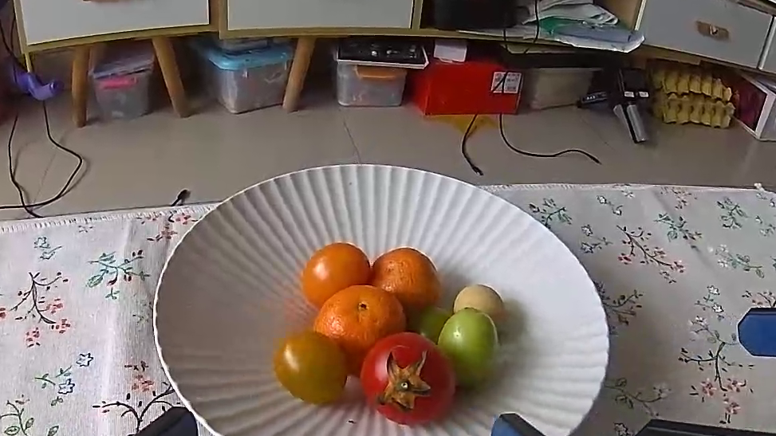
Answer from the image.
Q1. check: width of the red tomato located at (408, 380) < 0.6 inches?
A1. no

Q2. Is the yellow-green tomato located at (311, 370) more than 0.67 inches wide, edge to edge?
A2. yes

